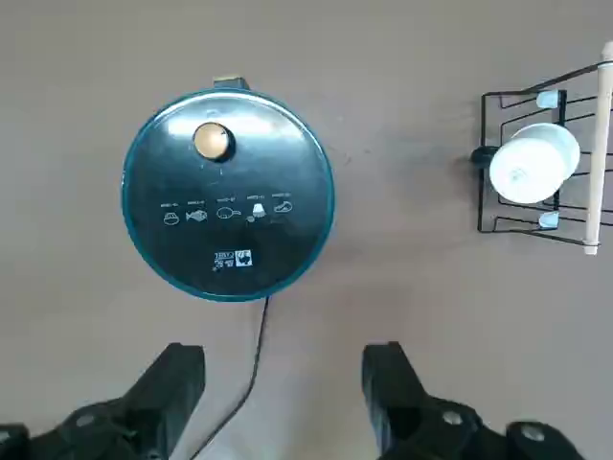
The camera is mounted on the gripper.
<question>What's the 3D distance pixel <446, 41> to pixel <430, 278>? Use metres. No need to be exact.</question>
<answer>Around 0.39 meters.</answer>
<question>Tell me: pixel <546, 70> or pixel <201, 211>, which is nearer the camera?</question>
<answer>Pixel <201, 211>.</answer>
<question>Give me the range from the camera to pixel <327, 327>. Use metres. No need to be exact.</question>
<answer>Around 0.66 meters.</answer>
